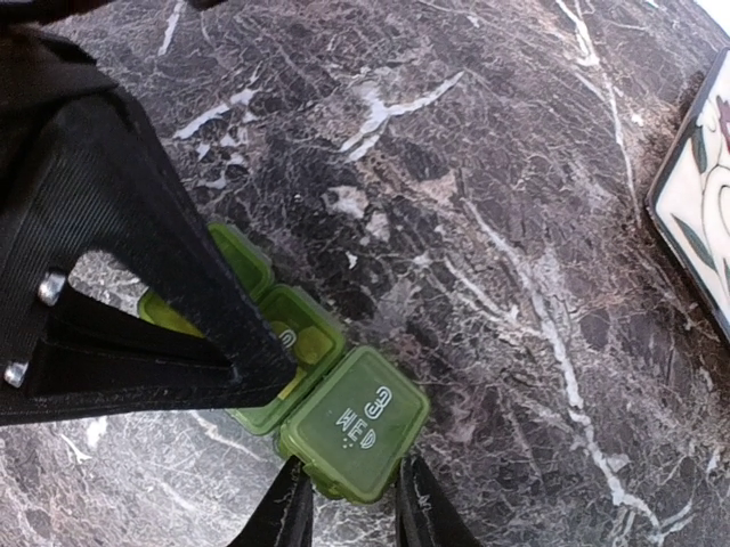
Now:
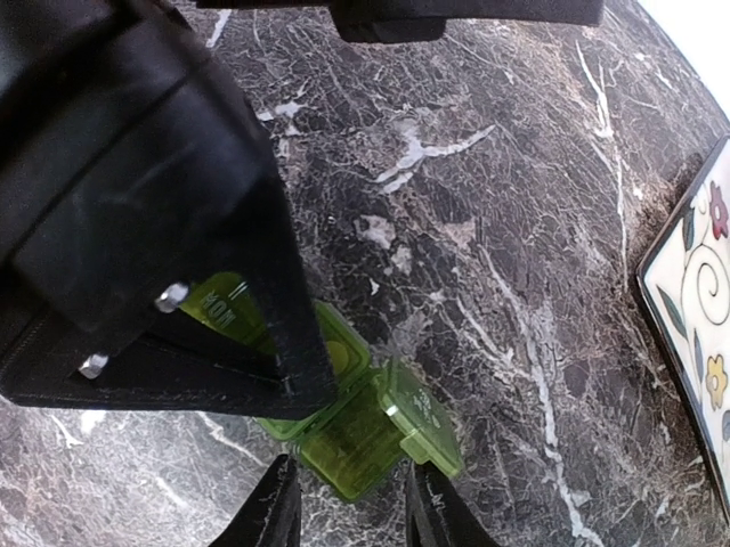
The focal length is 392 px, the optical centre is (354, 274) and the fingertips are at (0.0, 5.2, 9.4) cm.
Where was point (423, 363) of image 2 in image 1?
[416, 333]
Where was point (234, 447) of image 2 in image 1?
[230, 444]
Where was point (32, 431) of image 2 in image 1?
[46, 451]
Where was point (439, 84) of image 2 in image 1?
[397, 41]
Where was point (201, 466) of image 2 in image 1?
[201, 468]
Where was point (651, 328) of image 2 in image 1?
[674, 264]
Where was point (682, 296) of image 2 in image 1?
[704, 224]
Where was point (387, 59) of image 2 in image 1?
[338, 28]
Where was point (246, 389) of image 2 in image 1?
[190, 380]
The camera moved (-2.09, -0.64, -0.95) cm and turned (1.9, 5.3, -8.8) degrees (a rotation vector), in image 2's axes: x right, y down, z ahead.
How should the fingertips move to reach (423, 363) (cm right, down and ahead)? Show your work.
In image 1: (416, 333)
Lens distortion: small
Corrected for the turn = (416, 333) rotated by (-1.9, -5.3, 8.8) degrees = (369, 352)
Disparity in x = 369 - 423 = -54 px
Pixels from centre = 369 - 354 = 15 px
Depth = (focal length * move right - pixels from centre * move ahead) / disparity = (392 * (-2.09) - 15 * (-0.95)) / (-54) = (-819.28 - (-14.25)) / (-54) = -805.03 / (-54) = 14.9 cm
Right of the camera = (x - centre x) * depth / focal length = (423 - 354) * 14.9 / 392 = 2.6 cm
Down from the camera = (y - centre y) * depth / focal length = (363 - 274) * 14.9 / 392 = 3.4 cm
Offset = (right, down, depth) - fingertips = (2.6, 3.4, 14.9) - (0.0, 5.2, 9.4) = (2.6, -1.8, 5.5) cm
If I closed now, would that point be between the fingertips? no
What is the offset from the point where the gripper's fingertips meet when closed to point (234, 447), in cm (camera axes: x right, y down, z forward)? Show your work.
In image 1: (230, 444)
Lens distortion: large, but it mostly cancels out here
Corrected for the turn = (230, 444) rotated by (-1.9, -5.3, 8.8) degrees = (159, 441)
Disparity in x = 159 - 234 = -75 px
Pixels from centre = 159 - 354 = -195 px
Depth = (focal length * move right - pixels from centre * move ahead) / disparity = (392 * (-2.09) - (-195) * (-0.95)) / (-75) = (-819.28 - 185.25) / (-75) = -1004.53 / (-75) = 13.4 cm
Right of the camera ≈ -4.5 cm
Down from the camera ≈ 6.5 cm
Offset = (right, down, depth) - fingertips = (-4.5, 6.5, 13.4) - (0.0, 5.2, 9.4) = (-4.5, 1.3, 4.0) cm
If I closed now, would that point be between the fingertips? no
